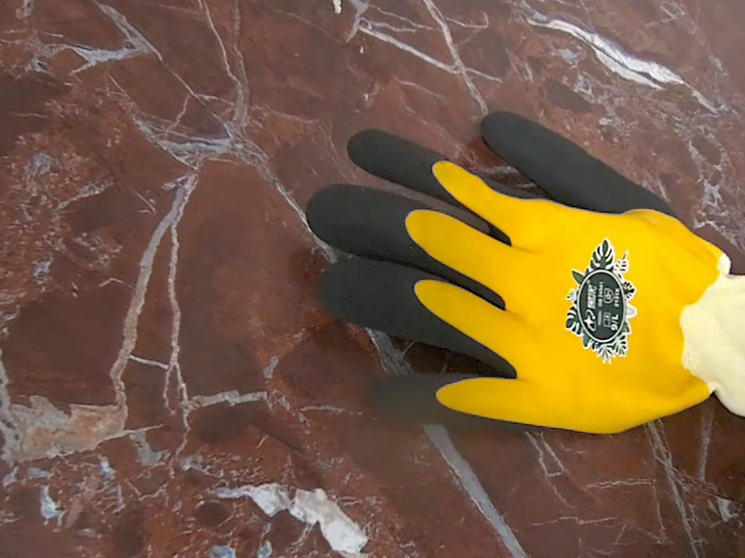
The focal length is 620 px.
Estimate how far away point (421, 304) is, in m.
0.221
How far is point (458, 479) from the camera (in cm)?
24.3
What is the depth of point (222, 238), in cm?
23.4
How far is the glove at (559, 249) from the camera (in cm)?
26.4
